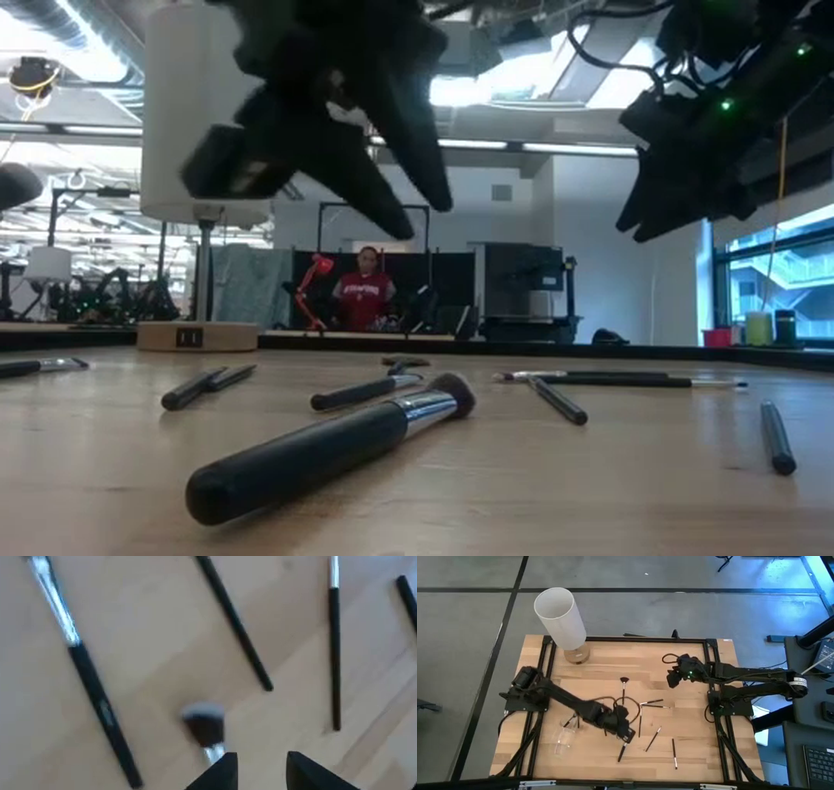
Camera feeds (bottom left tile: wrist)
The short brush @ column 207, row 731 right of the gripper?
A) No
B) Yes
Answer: A
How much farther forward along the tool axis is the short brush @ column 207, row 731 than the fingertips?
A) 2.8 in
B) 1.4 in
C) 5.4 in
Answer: A
